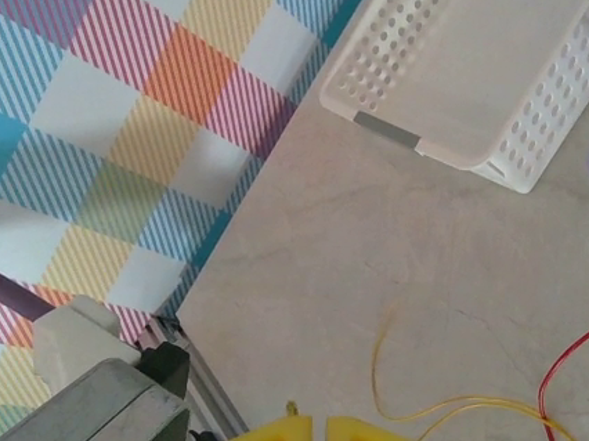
Need the farther of the point at (443, 293) and the point at (87, 108) from the camera.
Answer: point at (87, 108)
Camera-to-point at (203, 311) range, in centimeters? Just the number.
Answer: 67.4
Please compute the straight-line distance between the point at (443, 61) and the point at (443, 293). I need it in centimeters. Just the number.
Answer: 23.2
Give the depth of the point at (368, 365) relative to the camera. I need it in centimeters. Just the number.
Answer: 47.5
